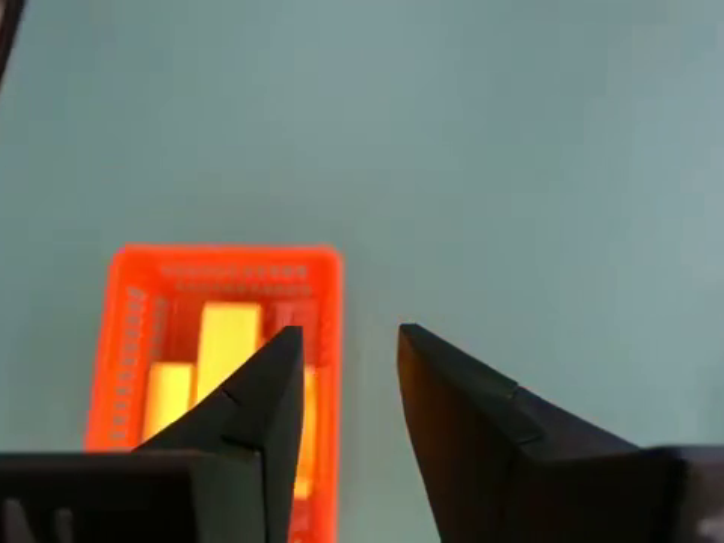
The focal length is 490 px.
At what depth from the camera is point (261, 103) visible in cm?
31.6

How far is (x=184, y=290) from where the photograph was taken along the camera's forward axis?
0.880 ft

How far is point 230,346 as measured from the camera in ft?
0.82

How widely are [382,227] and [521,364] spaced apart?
0.356 ft

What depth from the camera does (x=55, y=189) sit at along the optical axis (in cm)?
29.9

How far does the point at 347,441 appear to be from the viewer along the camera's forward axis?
263 mm

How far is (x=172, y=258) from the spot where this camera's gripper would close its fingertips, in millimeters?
158

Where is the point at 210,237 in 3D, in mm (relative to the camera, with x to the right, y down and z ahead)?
(-92, -21, 292)

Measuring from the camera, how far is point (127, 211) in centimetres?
29.6

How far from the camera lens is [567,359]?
27.7cm

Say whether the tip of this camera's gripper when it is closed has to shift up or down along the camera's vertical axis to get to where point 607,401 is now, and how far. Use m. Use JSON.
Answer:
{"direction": "down", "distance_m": 0.050}

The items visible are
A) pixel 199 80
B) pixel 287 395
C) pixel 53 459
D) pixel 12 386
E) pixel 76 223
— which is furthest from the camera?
pixel 199 80

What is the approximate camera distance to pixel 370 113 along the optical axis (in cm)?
31.5

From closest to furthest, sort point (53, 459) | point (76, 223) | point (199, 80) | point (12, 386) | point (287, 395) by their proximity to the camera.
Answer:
point (53, 459), point (287, 395), point (12, 386), point (76, 223), point (199, 80)

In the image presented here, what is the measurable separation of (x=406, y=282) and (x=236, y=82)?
17.5 centimetres

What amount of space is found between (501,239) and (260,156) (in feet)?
0.51

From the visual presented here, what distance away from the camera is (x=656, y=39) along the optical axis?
0.33 m

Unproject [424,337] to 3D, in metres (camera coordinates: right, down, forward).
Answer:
(0.012, 0.013, 0.100)

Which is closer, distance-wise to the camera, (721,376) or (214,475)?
(214,475)

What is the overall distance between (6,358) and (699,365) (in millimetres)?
388

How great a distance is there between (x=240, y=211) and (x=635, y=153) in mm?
240

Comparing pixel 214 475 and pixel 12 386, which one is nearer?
pixel 214 475

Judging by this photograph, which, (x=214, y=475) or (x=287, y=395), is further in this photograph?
(x=287, y=395)

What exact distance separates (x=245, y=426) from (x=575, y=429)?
0.04 metres

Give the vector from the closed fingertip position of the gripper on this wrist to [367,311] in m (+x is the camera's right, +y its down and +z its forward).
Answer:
(0.002, 0.004, 0.172)

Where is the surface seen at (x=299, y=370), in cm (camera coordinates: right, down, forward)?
(-1.1, 1.7, 8.5)

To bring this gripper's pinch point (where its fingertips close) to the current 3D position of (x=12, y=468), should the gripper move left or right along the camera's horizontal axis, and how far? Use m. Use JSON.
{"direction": "left", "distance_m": 0.024}
